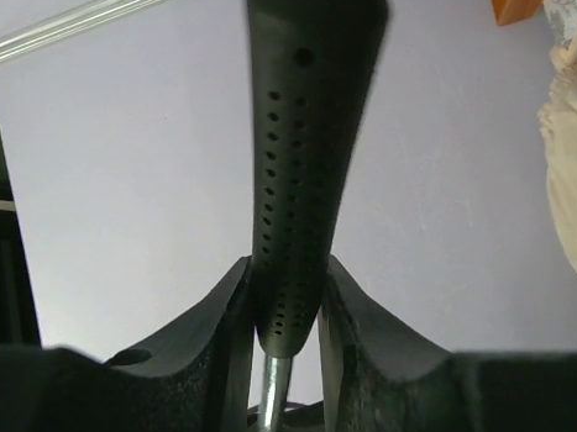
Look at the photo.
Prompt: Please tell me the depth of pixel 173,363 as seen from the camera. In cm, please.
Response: Roughly 6.9 cm

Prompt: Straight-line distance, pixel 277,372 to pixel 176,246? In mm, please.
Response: Roughly 653 mm

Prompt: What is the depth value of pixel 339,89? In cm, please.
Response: Roughly 6.8 cm

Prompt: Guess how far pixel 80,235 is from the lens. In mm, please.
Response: Roughly 846 mm

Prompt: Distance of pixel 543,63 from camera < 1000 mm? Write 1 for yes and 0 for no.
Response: 1

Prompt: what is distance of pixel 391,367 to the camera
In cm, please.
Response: Roughly 6.6 cm

